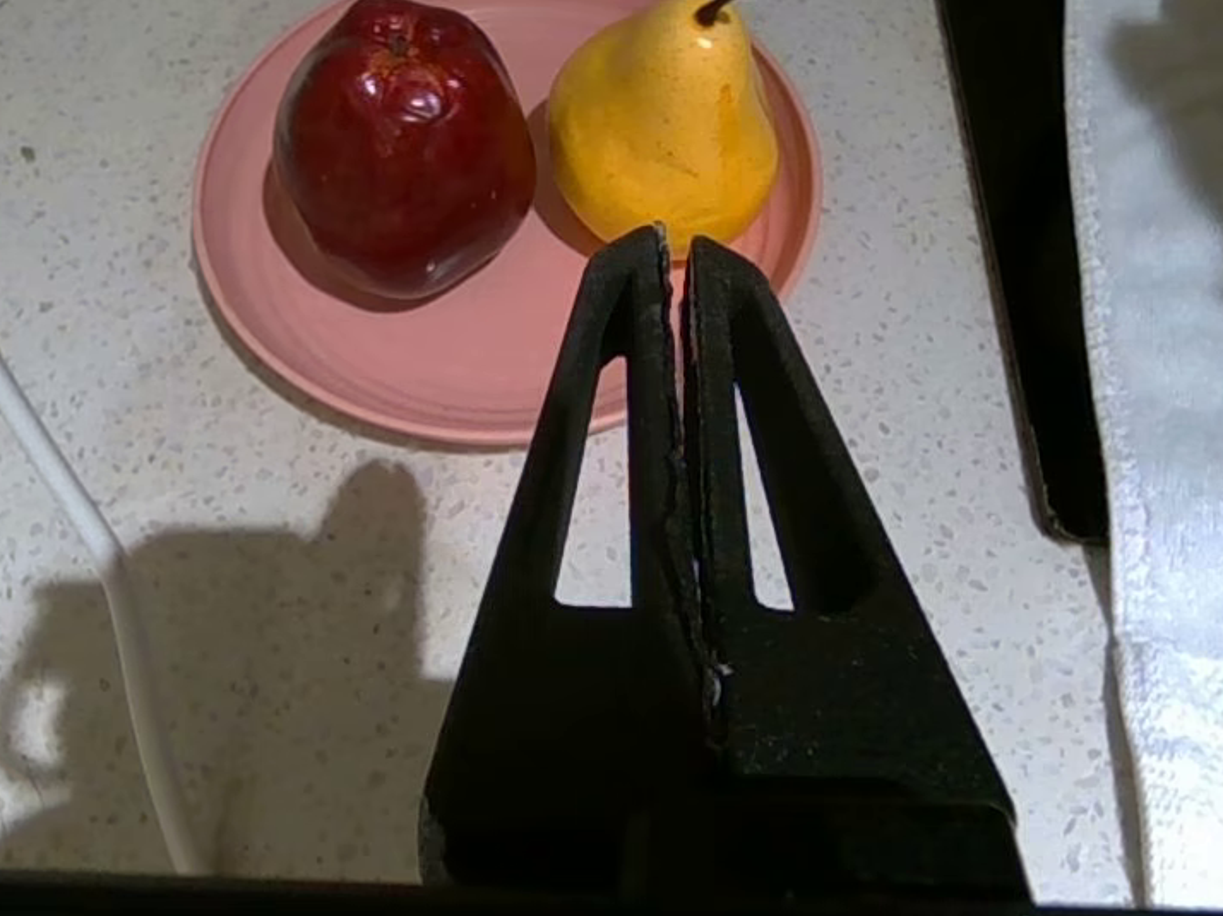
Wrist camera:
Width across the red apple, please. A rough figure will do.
Best guess: 0.06 m.
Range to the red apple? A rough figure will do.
Somewhere near 0.26 m.
